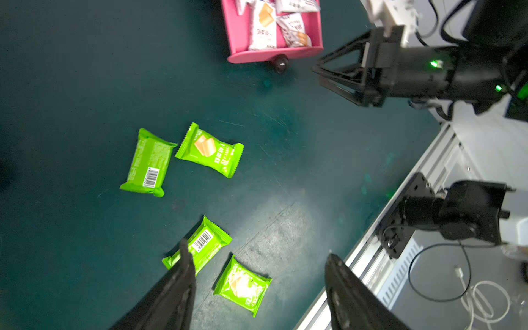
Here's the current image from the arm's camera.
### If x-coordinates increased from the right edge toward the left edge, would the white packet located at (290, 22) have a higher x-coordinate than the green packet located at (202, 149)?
No

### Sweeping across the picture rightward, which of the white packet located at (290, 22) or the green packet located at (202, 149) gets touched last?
The white packet

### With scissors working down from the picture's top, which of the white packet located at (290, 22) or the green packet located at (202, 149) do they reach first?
The white packet

